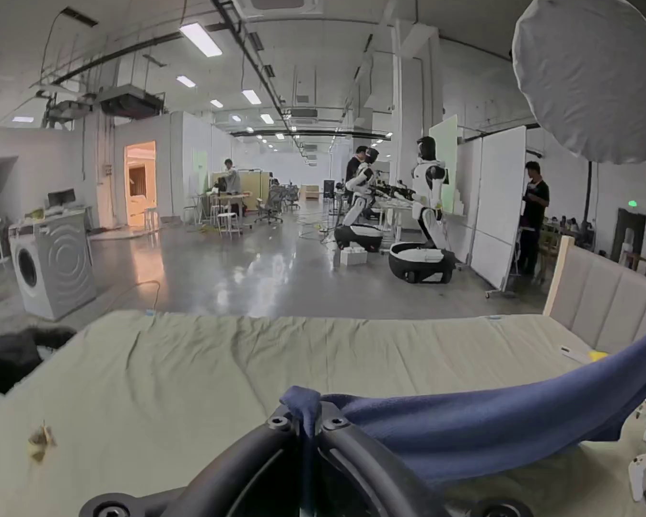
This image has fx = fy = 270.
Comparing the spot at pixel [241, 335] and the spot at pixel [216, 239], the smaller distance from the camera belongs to the spot at pixel [241, 335].
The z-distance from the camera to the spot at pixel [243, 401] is 0.56 meters.
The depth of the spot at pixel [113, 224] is 5.71 meters.
